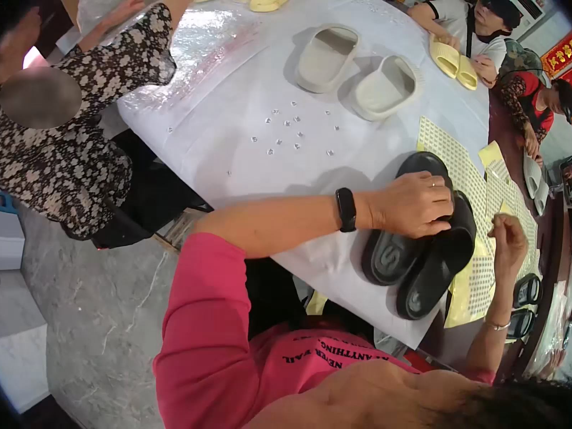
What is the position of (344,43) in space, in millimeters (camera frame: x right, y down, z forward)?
(163, -494, 475)

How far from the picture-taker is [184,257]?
0.764 feet

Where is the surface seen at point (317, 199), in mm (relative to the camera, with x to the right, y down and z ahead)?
(38, -18, 264)

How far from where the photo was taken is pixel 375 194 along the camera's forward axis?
0.268 meters

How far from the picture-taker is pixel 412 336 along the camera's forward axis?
0.314m

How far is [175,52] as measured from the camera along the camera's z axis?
333mm

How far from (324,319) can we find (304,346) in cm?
23.8

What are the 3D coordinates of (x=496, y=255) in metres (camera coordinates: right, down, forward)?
(0.319, 0.061, 0.213)

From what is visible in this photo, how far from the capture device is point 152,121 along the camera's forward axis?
1.059 feet

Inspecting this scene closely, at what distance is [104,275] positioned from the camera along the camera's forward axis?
3.333 ft

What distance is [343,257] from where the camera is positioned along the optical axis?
0.323m

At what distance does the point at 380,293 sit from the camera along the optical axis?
0.318m

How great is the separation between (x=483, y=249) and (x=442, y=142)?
27.2 cm

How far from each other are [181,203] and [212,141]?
0.298 metres

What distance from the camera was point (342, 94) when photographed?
0.367m

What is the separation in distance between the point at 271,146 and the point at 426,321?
0.426 m

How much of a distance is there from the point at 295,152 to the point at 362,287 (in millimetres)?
237

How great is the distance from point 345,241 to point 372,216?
71 mm
